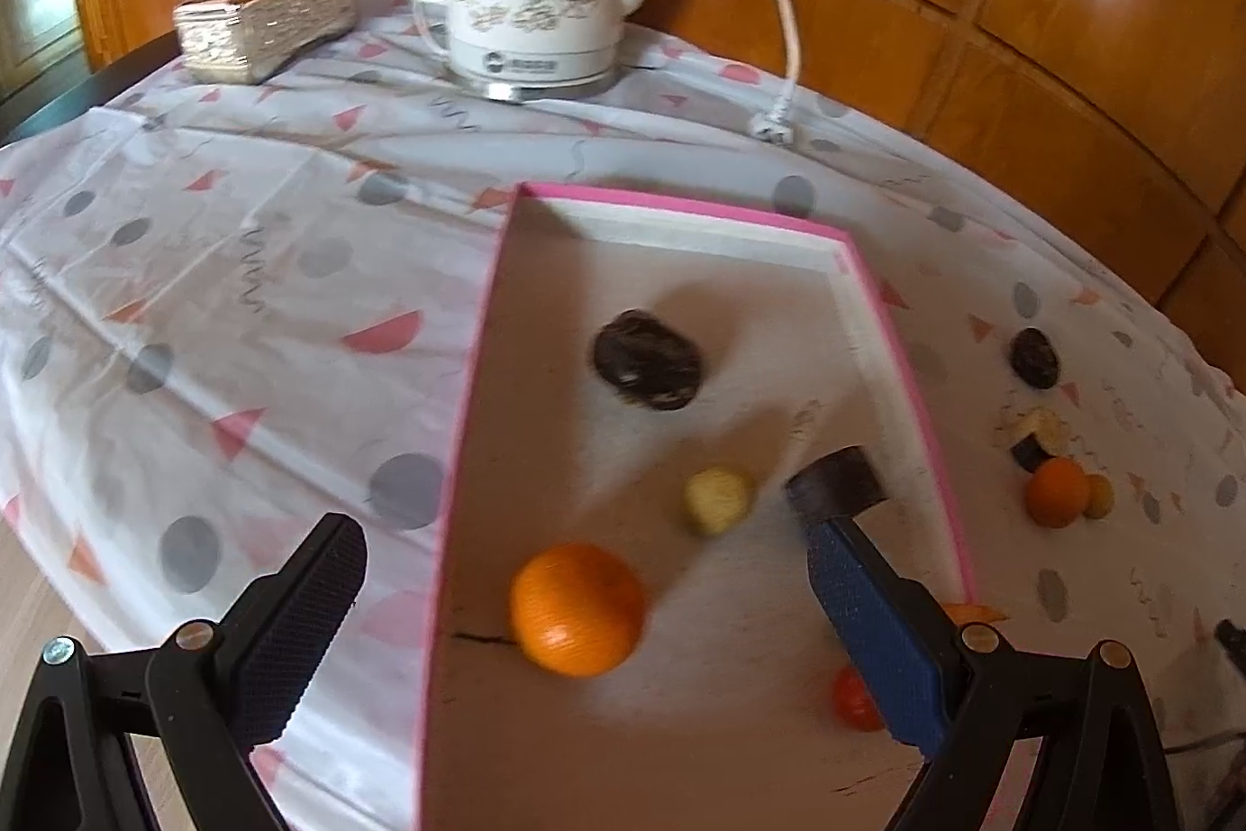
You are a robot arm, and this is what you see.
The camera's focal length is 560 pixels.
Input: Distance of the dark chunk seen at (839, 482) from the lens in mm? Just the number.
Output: 178
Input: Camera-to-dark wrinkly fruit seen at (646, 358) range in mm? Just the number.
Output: 206
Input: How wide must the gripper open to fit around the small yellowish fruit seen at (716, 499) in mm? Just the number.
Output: 25
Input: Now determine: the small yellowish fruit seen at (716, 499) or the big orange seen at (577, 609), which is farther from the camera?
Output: small yellowish fruit
